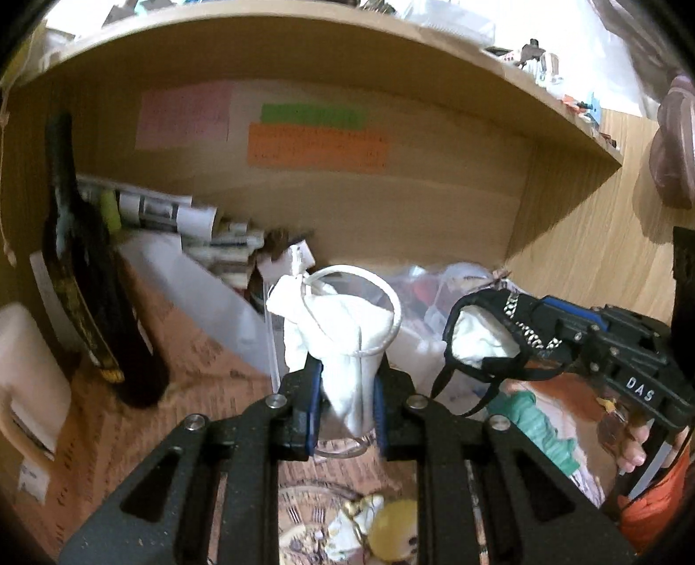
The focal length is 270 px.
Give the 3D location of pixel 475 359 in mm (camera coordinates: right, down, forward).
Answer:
(92, 56, 175)

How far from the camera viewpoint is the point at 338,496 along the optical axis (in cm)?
16.8

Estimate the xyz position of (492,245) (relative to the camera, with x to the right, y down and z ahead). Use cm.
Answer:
(30.1, -7.7, 50.3)

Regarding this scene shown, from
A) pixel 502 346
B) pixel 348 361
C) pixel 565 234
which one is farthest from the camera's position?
pixel 565 234

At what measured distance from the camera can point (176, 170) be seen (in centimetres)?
30.0

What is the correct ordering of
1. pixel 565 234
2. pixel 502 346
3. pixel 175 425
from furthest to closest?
pixel 565 234
pixel 175 425
pixel 502 346

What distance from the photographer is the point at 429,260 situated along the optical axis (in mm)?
485

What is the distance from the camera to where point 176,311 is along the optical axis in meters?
0.211

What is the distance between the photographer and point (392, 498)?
168 mm

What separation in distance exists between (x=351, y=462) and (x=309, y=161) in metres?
0.361

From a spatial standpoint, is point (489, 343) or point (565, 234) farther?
point (565, 234)

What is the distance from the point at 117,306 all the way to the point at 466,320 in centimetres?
28.7

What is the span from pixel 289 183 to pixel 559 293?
495 mm

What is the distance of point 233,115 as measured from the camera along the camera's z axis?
28.8cm

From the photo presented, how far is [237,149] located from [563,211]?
1.776 feet

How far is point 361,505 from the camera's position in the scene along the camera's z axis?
0.149m

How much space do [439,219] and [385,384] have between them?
0.413 meters

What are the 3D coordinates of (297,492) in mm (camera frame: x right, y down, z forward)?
(-40, 169, 167)

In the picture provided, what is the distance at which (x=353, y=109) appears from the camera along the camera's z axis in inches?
12.69

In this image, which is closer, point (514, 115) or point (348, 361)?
point (348, 361)

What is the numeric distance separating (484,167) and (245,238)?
412mm

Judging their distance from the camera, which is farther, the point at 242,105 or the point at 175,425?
the point at 242,105

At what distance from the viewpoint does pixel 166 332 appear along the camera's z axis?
22.5 cm
